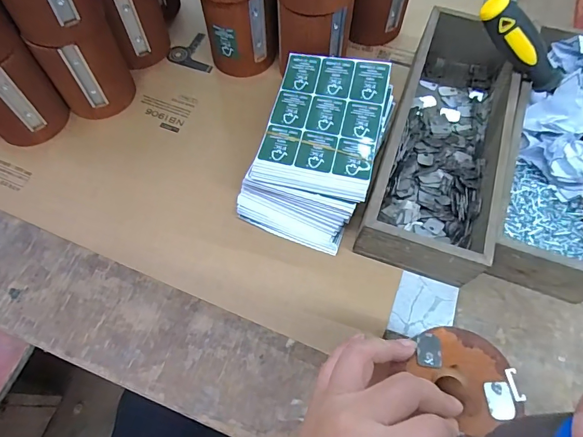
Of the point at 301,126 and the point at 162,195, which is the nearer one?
the point at 301,126

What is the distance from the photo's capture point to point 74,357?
35.0 cm

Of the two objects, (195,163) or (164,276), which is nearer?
(164,276)

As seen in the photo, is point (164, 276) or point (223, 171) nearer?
point (164, 276)

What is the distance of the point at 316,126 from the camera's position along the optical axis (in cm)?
37.6

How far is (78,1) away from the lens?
344 mm

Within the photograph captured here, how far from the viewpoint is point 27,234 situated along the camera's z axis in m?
0.41

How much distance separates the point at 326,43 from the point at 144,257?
0.29 m

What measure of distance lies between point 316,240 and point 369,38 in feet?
0.93

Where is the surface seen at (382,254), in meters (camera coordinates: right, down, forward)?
(0.081, 0.032, 0.362)

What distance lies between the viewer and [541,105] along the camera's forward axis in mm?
404

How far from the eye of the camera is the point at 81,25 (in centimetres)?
36.0

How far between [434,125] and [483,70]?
11.1cm

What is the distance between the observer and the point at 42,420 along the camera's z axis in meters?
0.91

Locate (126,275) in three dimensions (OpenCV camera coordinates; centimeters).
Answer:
(-16.1, 5.6, 38.4)

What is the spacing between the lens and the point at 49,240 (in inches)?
15.80

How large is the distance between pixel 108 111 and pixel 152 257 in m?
0.18

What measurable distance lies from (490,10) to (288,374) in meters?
0.37

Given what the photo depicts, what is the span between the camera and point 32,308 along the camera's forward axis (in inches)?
14.60

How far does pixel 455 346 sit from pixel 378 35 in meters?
0.39

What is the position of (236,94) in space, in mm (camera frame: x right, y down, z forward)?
(-66, -149, 473)
